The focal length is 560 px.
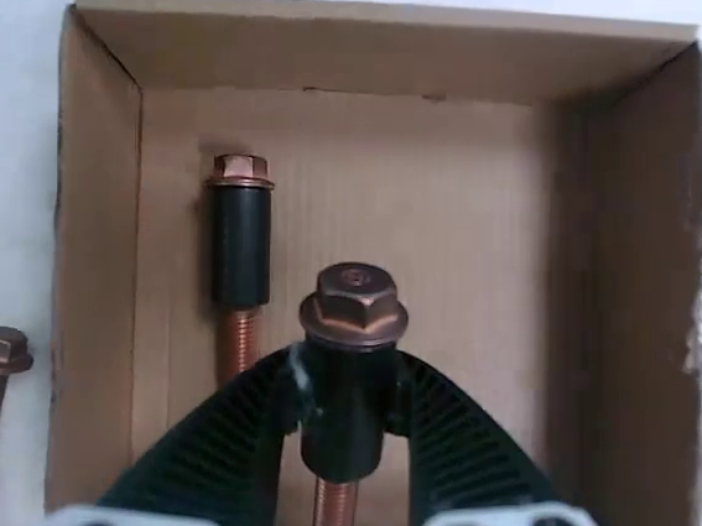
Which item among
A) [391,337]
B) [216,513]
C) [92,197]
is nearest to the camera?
[216,513]

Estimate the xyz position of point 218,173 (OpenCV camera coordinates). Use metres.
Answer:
(-0.038, -0.026, 0.164)

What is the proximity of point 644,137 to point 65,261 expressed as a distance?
0.158m

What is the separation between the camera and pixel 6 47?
0.182m

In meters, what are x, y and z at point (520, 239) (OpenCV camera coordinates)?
(0.056, -0.008, 0.184)

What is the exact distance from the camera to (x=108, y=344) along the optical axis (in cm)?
16.0

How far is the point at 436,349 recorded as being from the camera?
0.600ft

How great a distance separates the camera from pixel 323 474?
0.128 m

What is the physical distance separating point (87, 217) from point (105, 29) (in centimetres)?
4.7

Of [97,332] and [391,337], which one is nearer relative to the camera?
[391,337]

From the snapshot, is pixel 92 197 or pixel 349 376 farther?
pixel 92 197

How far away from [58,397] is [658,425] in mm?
153

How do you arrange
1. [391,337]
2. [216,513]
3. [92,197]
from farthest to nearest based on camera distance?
[92,197]
[391,337]
[216,513]

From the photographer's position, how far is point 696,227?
0.451ft

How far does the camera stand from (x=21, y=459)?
0.596 ft

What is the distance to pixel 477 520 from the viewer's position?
7.5cm

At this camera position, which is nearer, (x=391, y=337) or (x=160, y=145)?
(x=391, y=337)

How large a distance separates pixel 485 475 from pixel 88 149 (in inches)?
4.81

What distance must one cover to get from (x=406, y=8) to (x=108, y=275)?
10.6cm

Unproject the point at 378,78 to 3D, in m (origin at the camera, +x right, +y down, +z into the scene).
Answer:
(0.008, -0.055, 0.168)

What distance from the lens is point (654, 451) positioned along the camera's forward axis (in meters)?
0.150

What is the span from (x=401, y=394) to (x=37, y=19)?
6.53 inches

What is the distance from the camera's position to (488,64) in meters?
0.154
